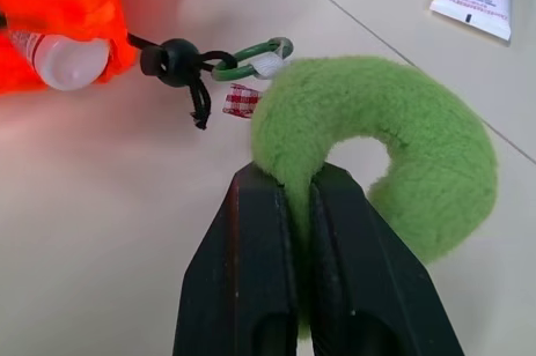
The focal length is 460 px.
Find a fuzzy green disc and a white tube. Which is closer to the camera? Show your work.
Fuzzy green disc: at (401, 140), depth: about 9.2 cm
White tube: at (70, 60), depth: about 19.5 cm
Comparison: 9.2 < 19.5
Closer to the camera: fuzzy green disc
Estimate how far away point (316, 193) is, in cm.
7.8
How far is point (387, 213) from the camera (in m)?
0.092
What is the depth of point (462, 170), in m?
0.090
